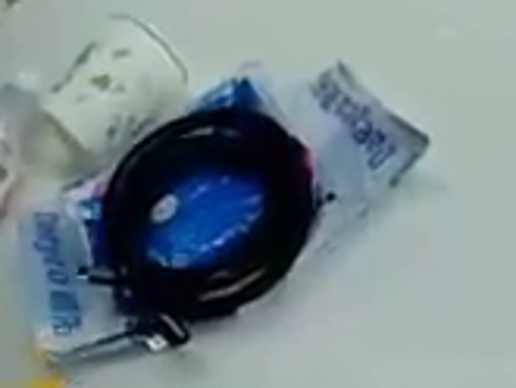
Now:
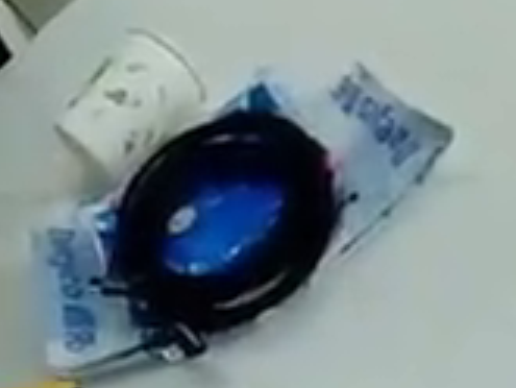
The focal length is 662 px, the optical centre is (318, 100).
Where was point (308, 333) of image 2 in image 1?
[289, 326]
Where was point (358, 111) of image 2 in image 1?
[336, 110]
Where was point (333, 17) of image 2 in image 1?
[314, 6]
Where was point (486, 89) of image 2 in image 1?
[461, 92]
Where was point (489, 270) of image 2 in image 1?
[456, 275]
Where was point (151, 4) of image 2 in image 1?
out of view
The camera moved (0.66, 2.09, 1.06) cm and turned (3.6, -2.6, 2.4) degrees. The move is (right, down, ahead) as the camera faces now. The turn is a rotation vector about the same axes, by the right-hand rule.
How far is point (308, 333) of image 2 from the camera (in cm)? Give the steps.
Same point in image 1: (289, 326)
Lens distortion: too large to triangulate
Depth by eye ≈ 26.5 cm
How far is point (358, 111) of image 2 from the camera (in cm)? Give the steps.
Same point in image 1: (336, 110)
Lens distortion: small
With the camera's turn undone = (336, 110) rotated by (-3.6, 2.6, -2.4) degrees = (367, 150)
Disparity in y = 150 − 111 = 39 px
Pixels from centre = 150 − 100 = 50 px
Depth = (focal length × move down − pixels from centre × move ahead) / disparity = (662 × 2.09 − 50 × 1.06) / 39 = (1383.58 − 53) / 39 = 1330.58 / 39 = 34.1 cm
